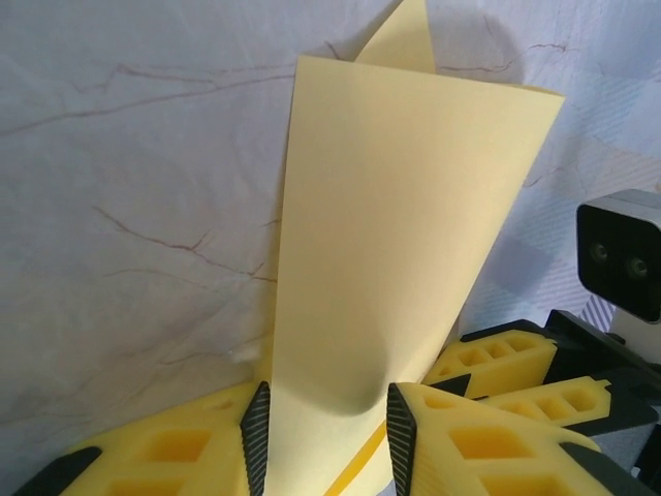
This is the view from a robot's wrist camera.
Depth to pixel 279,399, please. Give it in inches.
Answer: about 3.9 inches
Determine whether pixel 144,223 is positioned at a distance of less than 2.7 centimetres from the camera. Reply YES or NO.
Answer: NO
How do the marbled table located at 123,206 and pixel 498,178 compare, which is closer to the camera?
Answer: the marbled table located at 123,206
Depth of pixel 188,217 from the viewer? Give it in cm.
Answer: about 6.1 centimetres
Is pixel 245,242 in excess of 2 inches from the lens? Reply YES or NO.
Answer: YES
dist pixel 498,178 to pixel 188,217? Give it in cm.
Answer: about 9.5 centimetres
